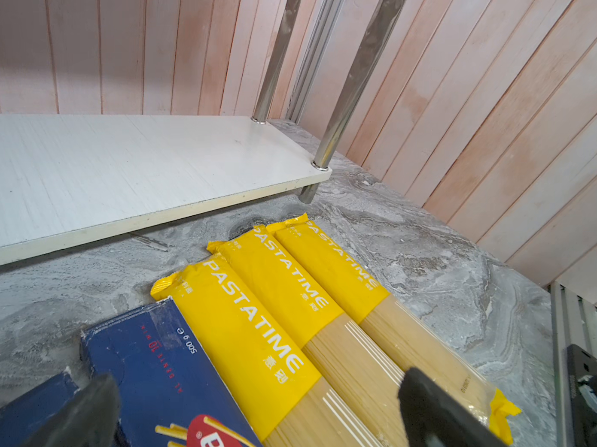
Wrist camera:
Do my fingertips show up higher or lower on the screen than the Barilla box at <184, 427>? In the shot, the fingertips appear higher than the Barilla box at <184, 427>.
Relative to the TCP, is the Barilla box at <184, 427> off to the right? No.
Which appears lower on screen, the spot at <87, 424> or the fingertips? In the 2D image, the spot at <87, 424> appears lower than the fingertips.
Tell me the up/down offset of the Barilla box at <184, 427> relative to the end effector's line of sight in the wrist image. Should be 9.3 cm down.
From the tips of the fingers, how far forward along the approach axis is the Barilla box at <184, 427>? Roughly 3.9 cm.
